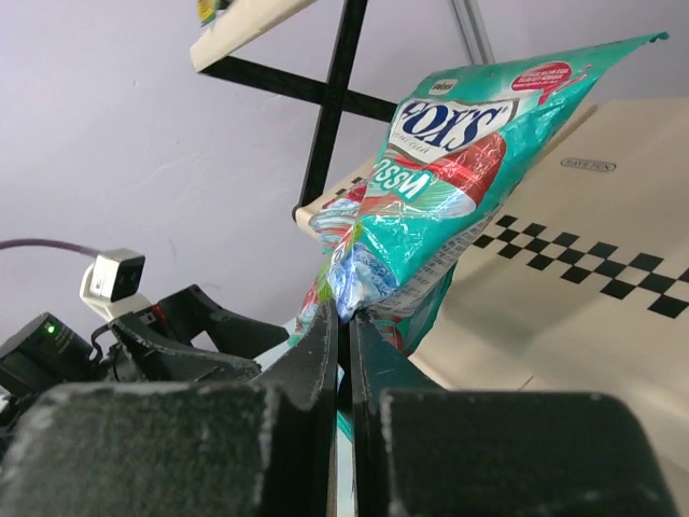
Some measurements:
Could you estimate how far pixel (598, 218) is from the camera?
It's 26.3 cm away.
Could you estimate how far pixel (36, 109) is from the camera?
It's 58.0 cm away.
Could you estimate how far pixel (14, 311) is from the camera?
It's 67.8 cm away.
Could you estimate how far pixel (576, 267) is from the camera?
It's 24.2 cm away.
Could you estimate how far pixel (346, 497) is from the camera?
It's 43.4 cm away.
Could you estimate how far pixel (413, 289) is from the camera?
It's 14.1 cm away.
